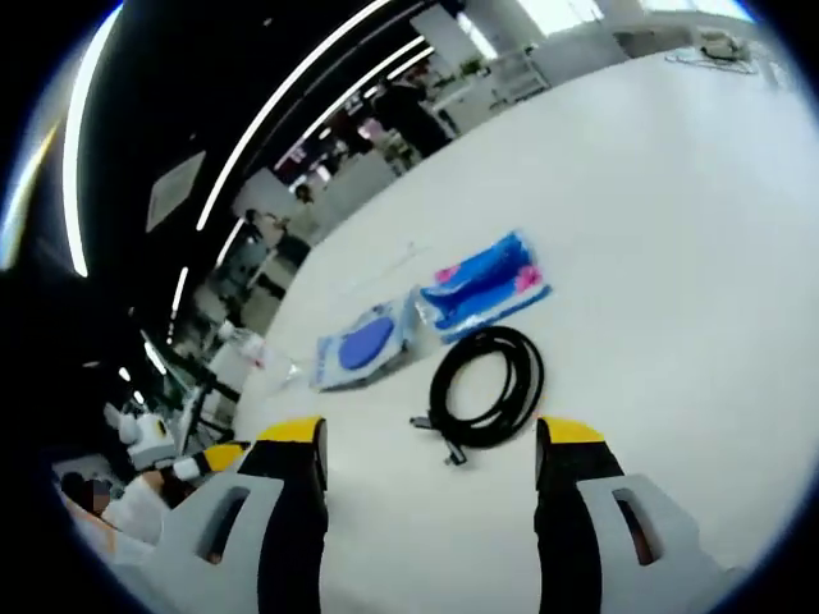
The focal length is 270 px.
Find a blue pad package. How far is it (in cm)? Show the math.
Position in the image: (495, 282)
Endpoints: (434, 311), (535, 261)
Apparent size = √((535 - 434)² + (311 - 261)²) = 113 px
Real size ≈ 12.3 cm
Depth = focal length × real size / apparent size = 270 × 12.3 / 113 = 29.4 cm
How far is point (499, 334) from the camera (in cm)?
23.5
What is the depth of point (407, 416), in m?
0.257
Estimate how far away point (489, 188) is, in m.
0.446
